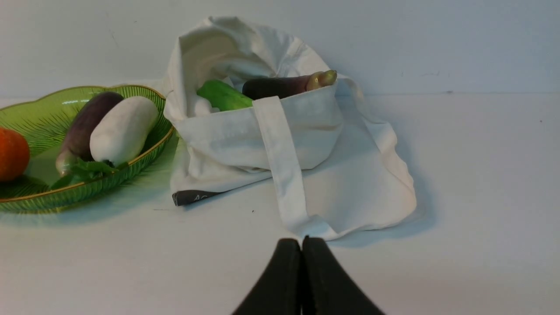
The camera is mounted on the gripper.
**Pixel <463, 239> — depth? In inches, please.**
approx. 12.9 inches

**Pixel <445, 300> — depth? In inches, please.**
approx. 11.1 inches

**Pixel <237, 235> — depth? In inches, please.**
approx. 13.8 inches

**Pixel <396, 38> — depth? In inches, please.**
approx. 20.2 inches

